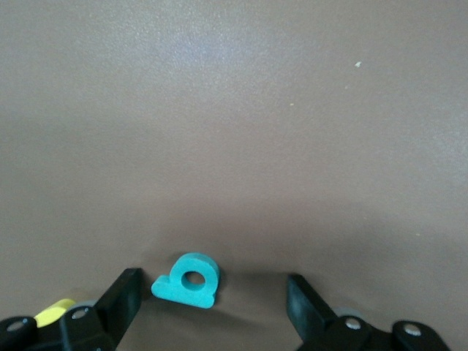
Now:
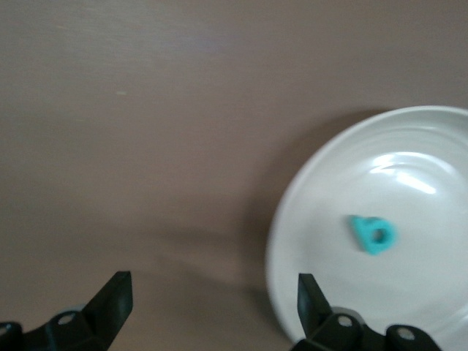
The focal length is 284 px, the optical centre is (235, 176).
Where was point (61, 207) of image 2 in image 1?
[255, 228]
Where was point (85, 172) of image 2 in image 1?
[293, 180]
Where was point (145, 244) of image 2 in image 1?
[368, 287]
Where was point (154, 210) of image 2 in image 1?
[389, 238]
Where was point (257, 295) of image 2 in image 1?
out of view
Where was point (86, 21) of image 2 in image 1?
out of view
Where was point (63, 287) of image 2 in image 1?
[245, 339]
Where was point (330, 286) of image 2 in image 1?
out of view
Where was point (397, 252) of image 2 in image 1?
out of view
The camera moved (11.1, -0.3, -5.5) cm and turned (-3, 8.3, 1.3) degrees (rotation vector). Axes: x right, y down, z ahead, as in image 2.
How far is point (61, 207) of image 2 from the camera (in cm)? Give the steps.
In image 1: (255, 228)
Lens distortion: small
Without the rotation = (255, 228) rotated by (3, -8.3, -1.3) degrees = (215, 213)
Parallax in x = 215 - 61 = 154 px
Pixels from centre = 215 - 235 = -20 px
Depth = (focal length × move right - pixels from centre × move ahead) / parallax = (284 × 11.1 - (-20) × (-5.5)) / 154 = (3152.4 - 110) / 154 = 3042.4 / 154 = 19.8 cm
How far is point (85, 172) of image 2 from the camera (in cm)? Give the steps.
In image 1: (293, 180)
Lens distortion: small
Without the rotation = (293, 180) rotated by (3, -8.3, -1.3) degrees = (251, 164)
Parallax in x = 251 - 85 = 166 px
Pixels from centre = 251 - 235 = 16 px
Depth = (focal length × move right - pixels from centre × move ahead) / parallax = (284 × 11.1 - 16 × (-5.5)) / 166 = (3152.4 - (-88)) / 166 = 3240.4 / 166 = 19.5 cm
